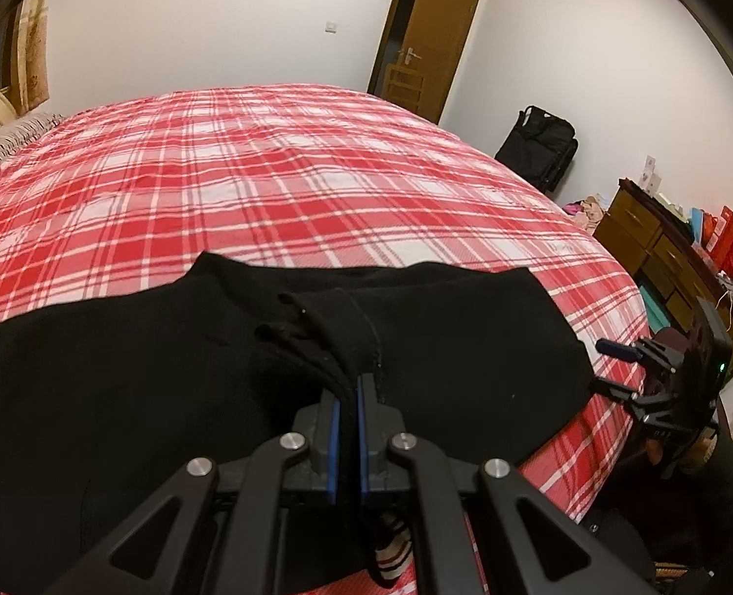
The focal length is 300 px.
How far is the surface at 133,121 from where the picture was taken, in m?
That's 0.490 m.
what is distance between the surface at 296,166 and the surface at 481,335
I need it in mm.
Around 342 mm, point to point.
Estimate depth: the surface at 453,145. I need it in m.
It's about 0.775 m away.
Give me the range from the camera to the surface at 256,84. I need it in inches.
Its depth is about 64.1 in.
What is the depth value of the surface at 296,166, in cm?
The surface at 296,166 sits about 39.9 cm away.
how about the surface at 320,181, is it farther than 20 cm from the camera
yes
